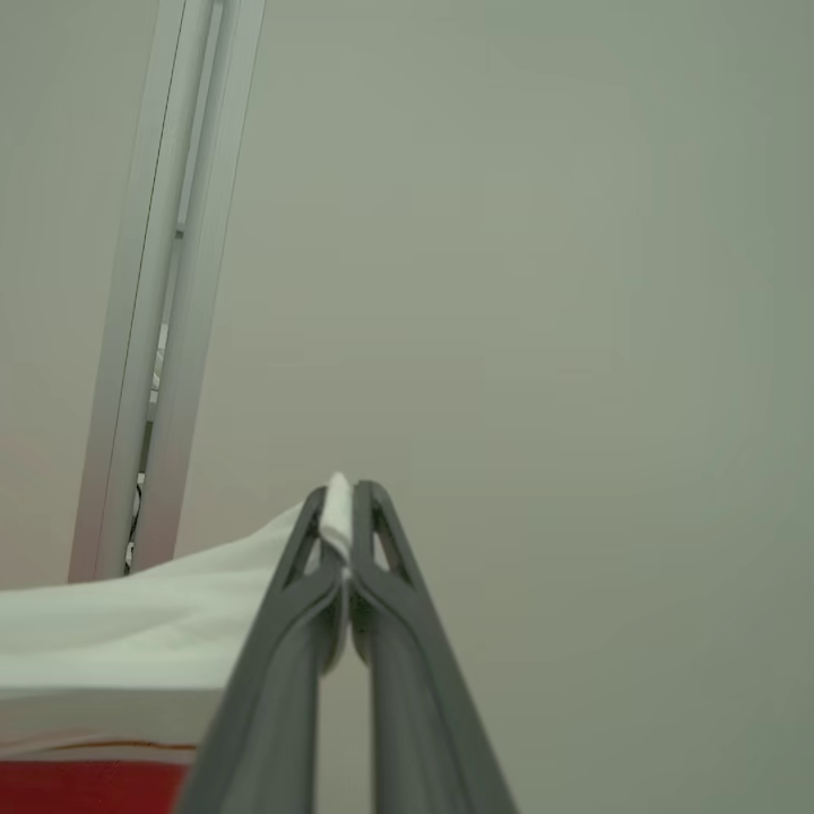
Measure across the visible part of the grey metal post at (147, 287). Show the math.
Real span ≈ 7.6 cm
Endpoints: (111, 281), (215, 299)
Span in pixels = √((215 - 111)² + (299 - 281)²) = 106 px
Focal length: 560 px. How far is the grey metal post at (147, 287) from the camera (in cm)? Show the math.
Depth = focal length · real span / span in pixels = 560 · 7.6 / 106 = 40.2 cm
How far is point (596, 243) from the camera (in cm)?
36.9
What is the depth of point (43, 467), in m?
0.401
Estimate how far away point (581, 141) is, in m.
0.374
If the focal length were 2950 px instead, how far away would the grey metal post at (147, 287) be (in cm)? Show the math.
Depth = focal length · real span / span in pixels = 2950 · 7.6 / 106 = 211.5 cm
